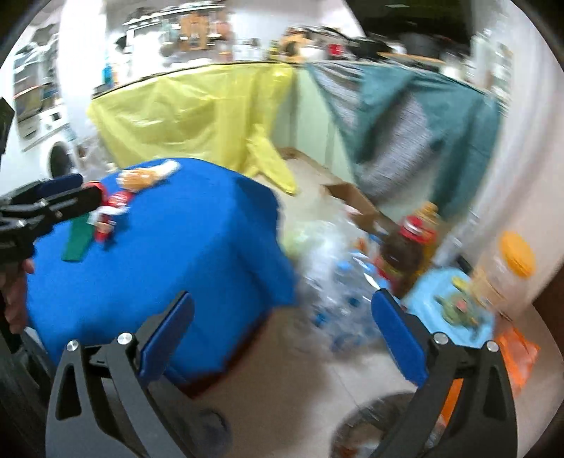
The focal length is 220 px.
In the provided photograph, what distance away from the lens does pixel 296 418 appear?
1.405 ft

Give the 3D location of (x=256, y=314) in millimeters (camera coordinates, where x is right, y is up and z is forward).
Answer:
(-36, -119, 300)

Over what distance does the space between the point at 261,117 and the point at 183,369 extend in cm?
143.0

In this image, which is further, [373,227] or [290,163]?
[290,163]

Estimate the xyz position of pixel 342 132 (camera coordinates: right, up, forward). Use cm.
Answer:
(31.6, 52.7, 101.0)

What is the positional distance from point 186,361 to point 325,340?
1.485 feet

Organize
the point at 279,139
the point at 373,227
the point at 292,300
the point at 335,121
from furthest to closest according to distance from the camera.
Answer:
the point at 279,139 → the point at 335,121 → the point at 373,227 → the point at 292,300

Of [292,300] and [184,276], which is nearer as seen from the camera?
[184,276]

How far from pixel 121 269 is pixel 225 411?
0.493m

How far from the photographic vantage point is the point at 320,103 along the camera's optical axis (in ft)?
3.639

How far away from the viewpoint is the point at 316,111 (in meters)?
1.166

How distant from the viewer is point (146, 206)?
1.159 ft

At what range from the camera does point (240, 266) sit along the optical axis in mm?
301

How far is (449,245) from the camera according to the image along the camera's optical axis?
18.26 inches

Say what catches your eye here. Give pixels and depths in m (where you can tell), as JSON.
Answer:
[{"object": "red can", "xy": [104, 215], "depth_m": 0.270}, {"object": "crumpled wrapper", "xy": [144, 176], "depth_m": 0.391}, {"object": "black-lined bin", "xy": [381, 422]}, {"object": "orange bag", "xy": [517, 356]}, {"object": "blue cloth", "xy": [169, 253], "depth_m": 0.267}]

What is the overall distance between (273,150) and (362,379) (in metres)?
1.270

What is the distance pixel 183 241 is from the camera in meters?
0.285

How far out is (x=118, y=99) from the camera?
79.7 centimetres
